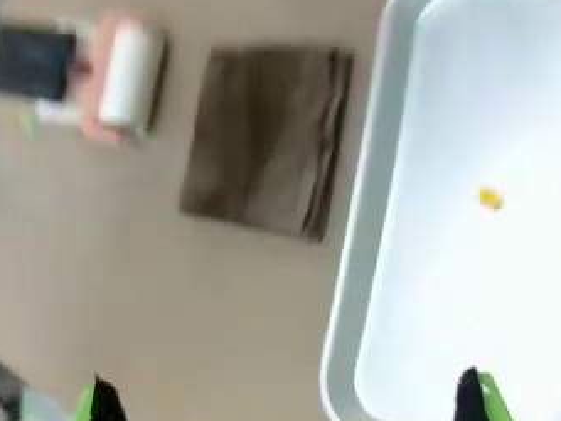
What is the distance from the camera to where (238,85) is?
53.9 centimetres

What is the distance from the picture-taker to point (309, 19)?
51.5 centimetres

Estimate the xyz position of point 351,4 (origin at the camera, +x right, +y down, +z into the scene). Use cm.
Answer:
(5.9, -17.1, 49.1)

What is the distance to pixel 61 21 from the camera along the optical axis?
2.517 feet

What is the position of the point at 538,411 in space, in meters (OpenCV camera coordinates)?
(0.168, 0.130, 0.362)

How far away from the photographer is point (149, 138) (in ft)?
2.044

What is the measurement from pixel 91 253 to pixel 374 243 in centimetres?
35.3

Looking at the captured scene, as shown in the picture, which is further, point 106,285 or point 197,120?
point 106,285

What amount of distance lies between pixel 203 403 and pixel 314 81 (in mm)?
298

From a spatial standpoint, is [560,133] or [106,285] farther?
[106,285]

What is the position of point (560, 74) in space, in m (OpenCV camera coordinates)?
(0.188, -0.091, 0.379)

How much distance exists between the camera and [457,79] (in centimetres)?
42.4

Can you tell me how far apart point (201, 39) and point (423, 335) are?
1.180 ft

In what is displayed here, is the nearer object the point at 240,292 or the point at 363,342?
the point at 363,342

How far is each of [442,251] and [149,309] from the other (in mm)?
306

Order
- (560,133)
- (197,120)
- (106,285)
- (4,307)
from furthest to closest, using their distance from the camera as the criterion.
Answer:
(4,307), (106,285), (197,120), (560,133)

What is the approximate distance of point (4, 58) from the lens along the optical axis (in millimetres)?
579

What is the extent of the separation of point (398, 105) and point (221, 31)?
220mm

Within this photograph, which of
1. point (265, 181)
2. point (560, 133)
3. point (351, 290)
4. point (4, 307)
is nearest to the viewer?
point (560, 133)

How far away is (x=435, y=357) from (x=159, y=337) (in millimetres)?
282

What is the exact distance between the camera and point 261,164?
510mm

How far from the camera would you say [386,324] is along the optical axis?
0.432 m

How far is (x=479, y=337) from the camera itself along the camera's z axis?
39.3cm
